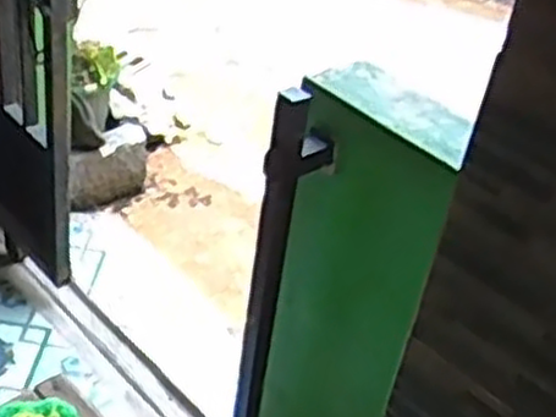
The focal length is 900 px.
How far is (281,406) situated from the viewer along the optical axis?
5.497 feet

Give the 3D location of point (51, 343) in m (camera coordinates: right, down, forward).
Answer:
(-0.569, 0.338, 2.226)

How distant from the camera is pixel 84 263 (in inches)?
97.37

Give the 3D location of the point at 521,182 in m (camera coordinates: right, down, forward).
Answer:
(0.167, -0.017, 0.635)

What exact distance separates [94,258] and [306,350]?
1.08 meters

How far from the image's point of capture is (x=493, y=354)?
696 millimetres

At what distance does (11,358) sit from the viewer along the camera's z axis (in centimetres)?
214.5

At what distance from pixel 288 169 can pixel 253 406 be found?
0.55m

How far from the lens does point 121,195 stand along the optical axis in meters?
2.85

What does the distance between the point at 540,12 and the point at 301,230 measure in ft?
3.13

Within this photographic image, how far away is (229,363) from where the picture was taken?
2193 millimetres

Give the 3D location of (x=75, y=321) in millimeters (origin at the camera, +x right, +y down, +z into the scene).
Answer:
(-527, 292, 2303)

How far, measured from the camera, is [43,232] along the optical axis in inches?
87.24

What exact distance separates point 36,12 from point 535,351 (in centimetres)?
154.6

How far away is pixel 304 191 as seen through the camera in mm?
1497

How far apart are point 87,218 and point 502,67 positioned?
2164 millimetres

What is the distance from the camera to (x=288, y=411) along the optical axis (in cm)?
166.2

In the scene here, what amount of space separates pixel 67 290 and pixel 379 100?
1231 millimetres
